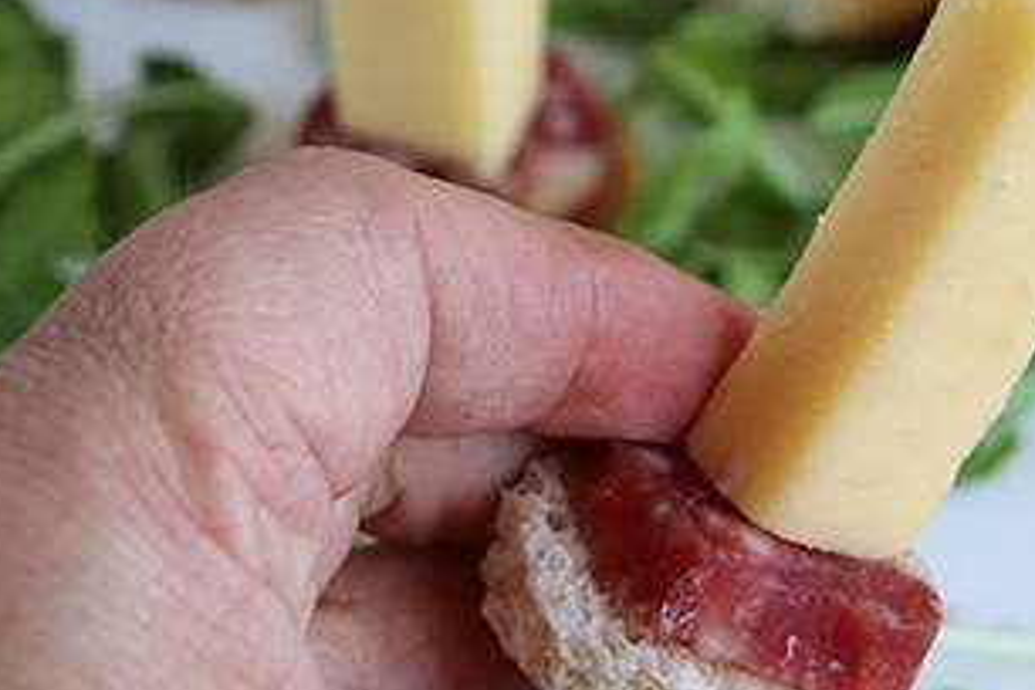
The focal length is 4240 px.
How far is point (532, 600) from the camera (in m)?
0.31
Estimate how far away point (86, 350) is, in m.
0.27
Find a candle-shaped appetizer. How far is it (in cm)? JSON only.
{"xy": [881, 333], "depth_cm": 30.3}
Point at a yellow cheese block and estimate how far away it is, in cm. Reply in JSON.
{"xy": [941, 255], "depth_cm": 29.9}
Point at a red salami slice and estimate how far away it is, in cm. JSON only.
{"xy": [749, 583], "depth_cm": 31.3}
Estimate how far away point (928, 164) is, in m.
0.30
